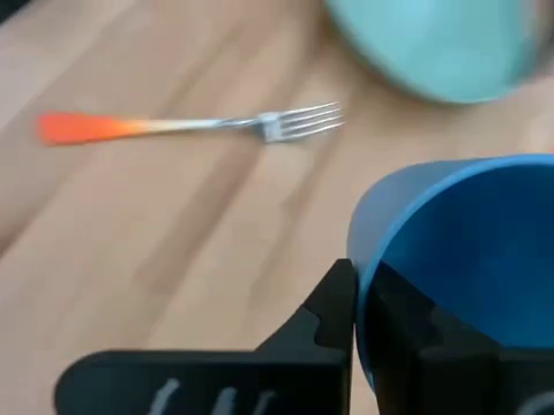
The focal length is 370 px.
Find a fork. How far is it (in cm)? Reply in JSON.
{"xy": [284, 126], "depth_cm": 30.0}
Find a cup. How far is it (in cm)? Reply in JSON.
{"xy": [517, 235], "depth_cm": 13.2}
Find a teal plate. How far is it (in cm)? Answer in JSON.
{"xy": [450, 46], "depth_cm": 39.7}
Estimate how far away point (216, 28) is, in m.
0.303
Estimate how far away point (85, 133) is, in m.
0.245
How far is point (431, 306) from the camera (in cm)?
7.4
